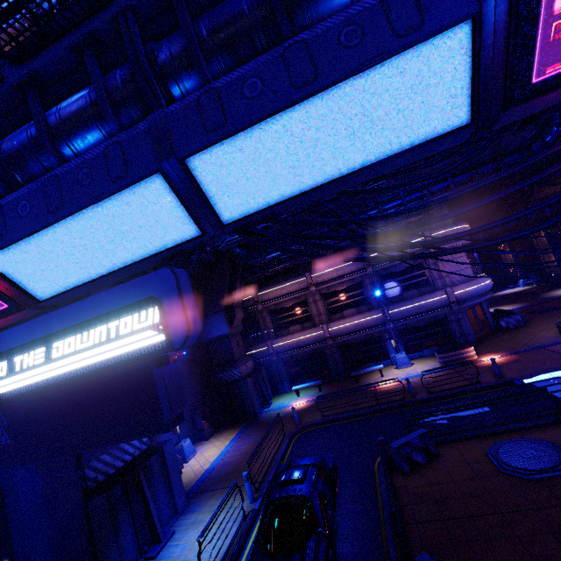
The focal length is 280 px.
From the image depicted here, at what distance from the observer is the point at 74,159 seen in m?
5.24

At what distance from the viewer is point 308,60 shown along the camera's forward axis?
164 inches

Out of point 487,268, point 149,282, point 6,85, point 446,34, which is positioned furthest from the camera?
point 487,268

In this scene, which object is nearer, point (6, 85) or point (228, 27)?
point (228, 27)

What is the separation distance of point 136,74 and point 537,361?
20.9 m

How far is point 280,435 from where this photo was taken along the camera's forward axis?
1516cm

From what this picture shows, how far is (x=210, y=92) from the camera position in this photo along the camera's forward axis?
15.0 ft

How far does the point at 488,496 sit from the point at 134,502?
11.2m

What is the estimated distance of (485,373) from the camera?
15.7 m

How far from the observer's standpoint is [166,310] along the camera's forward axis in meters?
2.98

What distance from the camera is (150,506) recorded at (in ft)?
32.8

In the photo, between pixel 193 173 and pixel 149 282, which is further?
pixel 193 173

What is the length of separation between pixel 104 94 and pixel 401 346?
2346 cm

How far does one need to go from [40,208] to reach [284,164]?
4754 mm

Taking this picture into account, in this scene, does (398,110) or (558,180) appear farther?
(558,180)

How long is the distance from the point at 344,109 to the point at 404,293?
20.8m

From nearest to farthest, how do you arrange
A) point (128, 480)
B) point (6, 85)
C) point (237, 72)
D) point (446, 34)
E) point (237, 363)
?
point (446, 34) → point (237, 72) → point (6, 85) → point (128, 480) → point (237, 363)

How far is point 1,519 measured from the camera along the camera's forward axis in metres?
7.77

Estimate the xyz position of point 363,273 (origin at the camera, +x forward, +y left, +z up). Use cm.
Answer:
(2306, -681, 61)

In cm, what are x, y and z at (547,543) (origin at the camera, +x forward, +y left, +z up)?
(611, -581, -572)

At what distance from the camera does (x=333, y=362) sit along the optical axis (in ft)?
78.5

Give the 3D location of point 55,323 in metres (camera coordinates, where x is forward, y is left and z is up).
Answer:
(3.36, 2.70, -0.51)

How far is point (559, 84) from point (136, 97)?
275 inches
